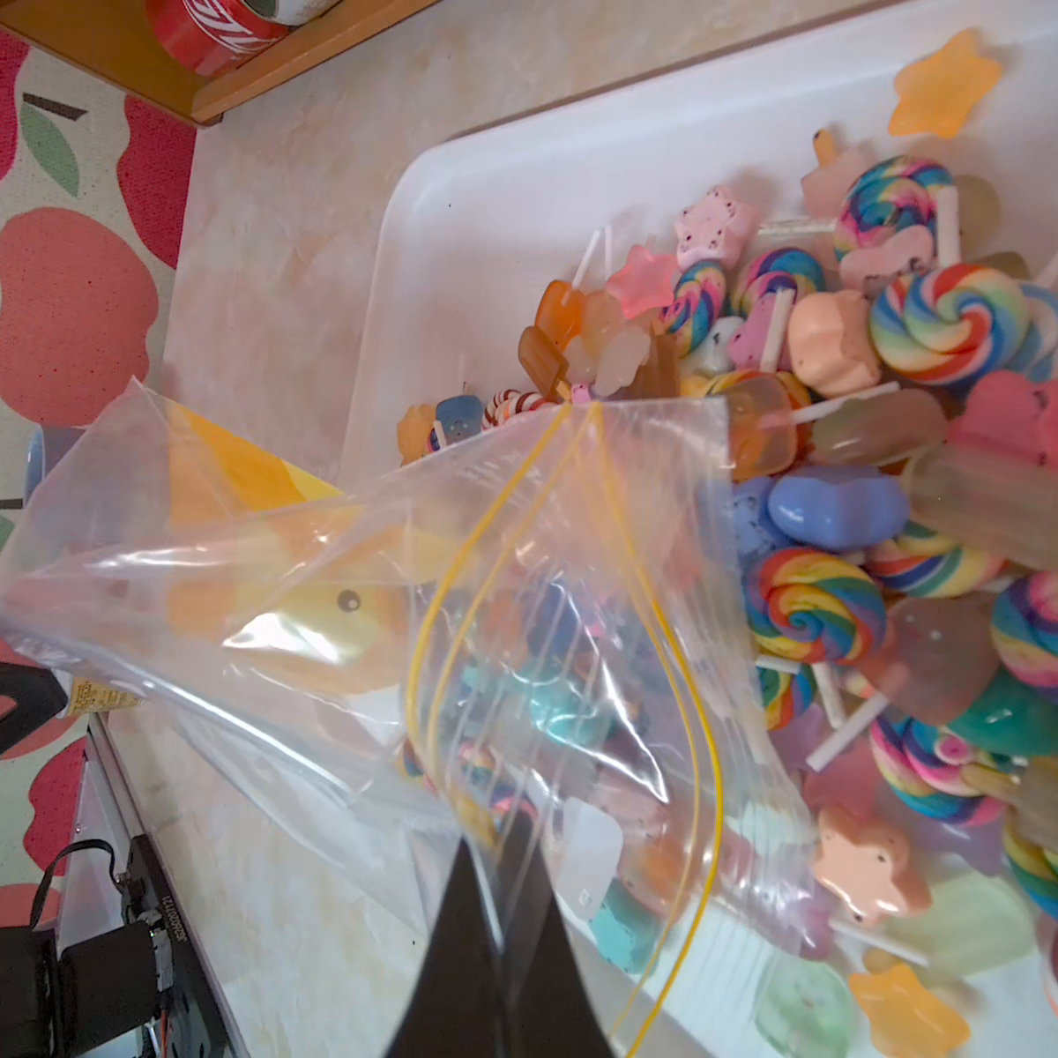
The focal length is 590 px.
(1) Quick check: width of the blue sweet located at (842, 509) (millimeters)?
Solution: 16 mm
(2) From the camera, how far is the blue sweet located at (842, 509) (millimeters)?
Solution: 116 mm
